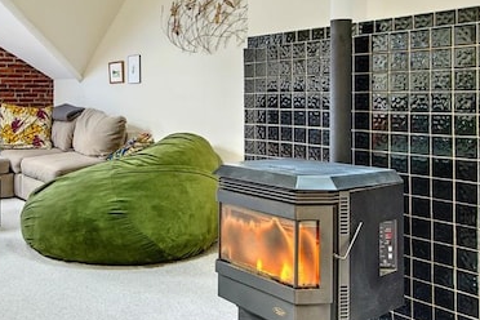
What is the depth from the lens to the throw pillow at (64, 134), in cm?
553.1
